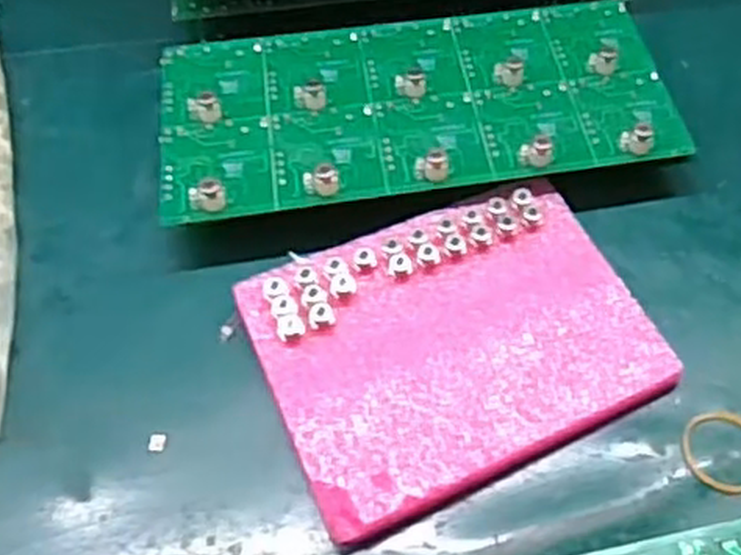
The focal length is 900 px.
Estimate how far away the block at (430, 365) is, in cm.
34.4
